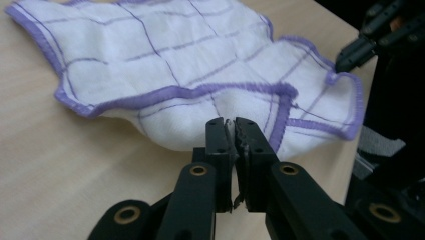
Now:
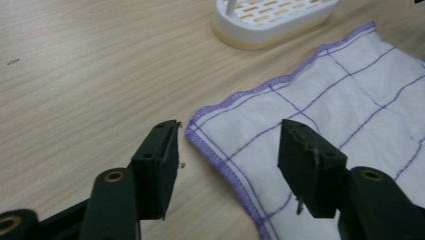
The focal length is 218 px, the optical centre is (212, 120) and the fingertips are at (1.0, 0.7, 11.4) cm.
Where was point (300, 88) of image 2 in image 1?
[144, 6]
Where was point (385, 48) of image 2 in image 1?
[234, 3]
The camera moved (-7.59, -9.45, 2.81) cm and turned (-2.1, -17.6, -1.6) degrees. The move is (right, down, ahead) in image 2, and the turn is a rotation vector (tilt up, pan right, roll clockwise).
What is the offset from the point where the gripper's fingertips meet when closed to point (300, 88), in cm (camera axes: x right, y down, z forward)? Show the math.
Same point in image 1: (144, 6)
Lens distortion: small
Corrected for the turn = (144, 6) rotated by (2.1, 17.6, 1.6) degrees = (216, 0)
Disparity in y = 0 - 88 = -88 px
Pixels from centre = 0 - 120 = -120 px
Depth = (focal length * move down - pixels from centre * move ahead) / disparity = (218 * (-9.45) - (-120) * 2.81) / (-88) = (-2060.1 - (-337.2)) / (-88) = -1722.9 / (-88) = 19.6 cm
Right of the camera = (x - centre x) * depth / focal length = (300 - 212) * 19.6 / 218 = 7.9 cm
Down from the camera = (y - centre y) * depth / focal length = (88 - 120) * 19.6 / 218 = -2.9 cm
Offset = (right, down, depth) - fingertips = (7.9, -2.9, 19.6) - (1.0, 0.7, 11.4) = (6.9, -3.6, 8.2) cm
Between the fingers? no
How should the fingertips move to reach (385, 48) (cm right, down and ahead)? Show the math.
Same point in image 1: (234, 3)
Lens distortion: small
Corrected for the turn = (234, 3) rotated by (2.1, 17.6, 1.6) degrees = (311, -17)
Disparity in x = 311 - 385 = -74 px
Pixels from centre = 311 - 212 = 99 px
Depth = (focal length * move right - pixels from centre * move ahead) / disparity = (218 * (-7.59) - 99 * 2.81) / (-74) = (-1654.62 - 278.19) / (-74) = -1932.81 / (-74) = 26.1 cm
Right of the camera ≈ 20.9 cm
Down from the camera ≈ -8.7 cm
Offset = (right, down, depth) - fingertips = (20.9, -8.7, 26.1) - (1.0, 0.7, 11.4) = (19.9, -9.4, 14.7) cm
Between the fingers? no
